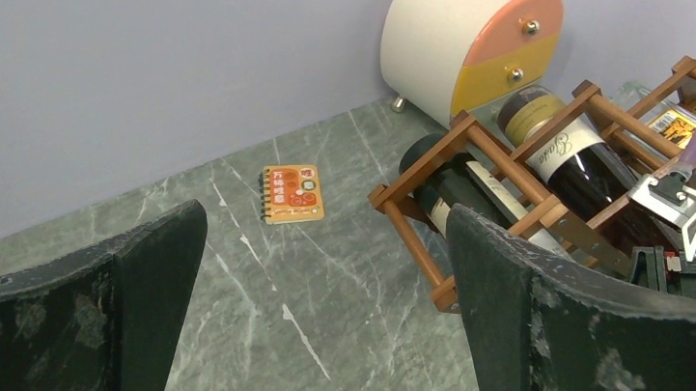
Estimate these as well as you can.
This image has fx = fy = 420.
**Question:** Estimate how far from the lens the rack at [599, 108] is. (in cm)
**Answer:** About 41.6 cm.

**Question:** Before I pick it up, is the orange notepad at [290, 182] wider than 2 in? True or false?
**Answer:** true

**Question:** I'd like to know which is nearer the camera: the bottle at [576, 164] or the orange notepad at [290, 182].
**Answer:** The bottle, I think.

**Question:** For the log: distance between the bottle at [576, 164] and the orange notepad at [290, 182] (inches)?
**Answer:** I get 14.4 in.

